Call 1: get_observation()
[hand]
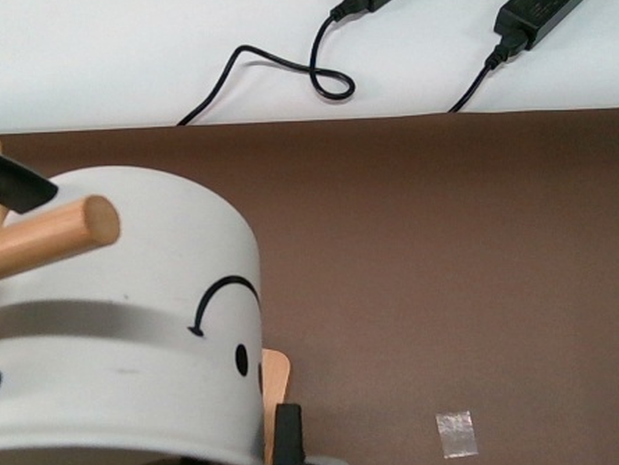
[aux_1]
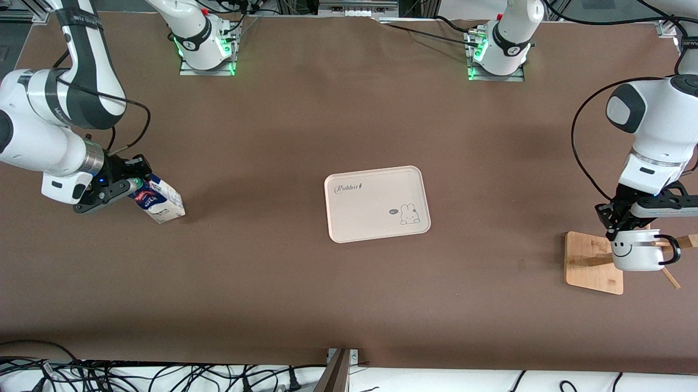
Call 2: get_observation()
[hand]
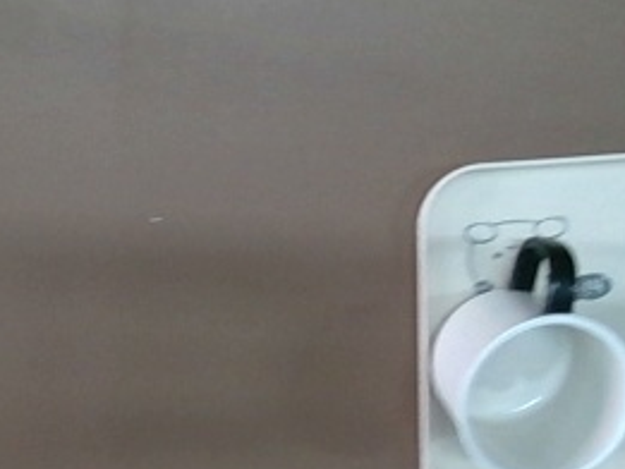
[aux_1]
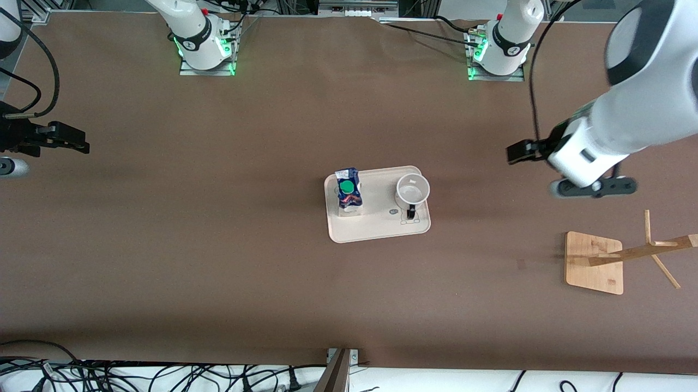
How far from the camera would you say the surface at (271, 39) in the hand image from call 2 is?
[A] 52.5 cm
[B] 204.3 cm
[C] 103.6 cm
A
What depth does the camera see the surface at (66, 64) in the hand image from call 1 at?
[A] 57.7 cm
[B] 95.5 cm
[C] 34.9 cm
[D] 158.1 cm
A
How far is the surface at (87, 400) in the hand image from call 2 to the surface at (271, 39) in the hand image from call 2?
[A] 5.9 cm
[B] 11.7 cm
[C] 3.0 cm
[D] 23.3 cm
D
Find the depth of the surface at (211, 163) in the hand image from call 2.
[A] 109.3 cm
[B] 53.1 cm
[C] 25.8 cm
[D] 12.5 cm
B
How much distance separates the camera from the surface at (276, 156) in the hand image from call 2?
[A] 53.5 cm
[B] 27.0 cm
A
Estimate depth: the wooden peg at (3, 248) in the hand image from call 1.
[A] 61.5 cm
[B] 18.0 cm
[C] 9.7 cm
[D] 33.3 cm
C
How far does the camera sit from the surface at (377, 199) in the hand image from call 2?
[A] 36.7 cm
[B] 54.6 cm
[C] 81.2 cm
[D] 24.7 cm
B
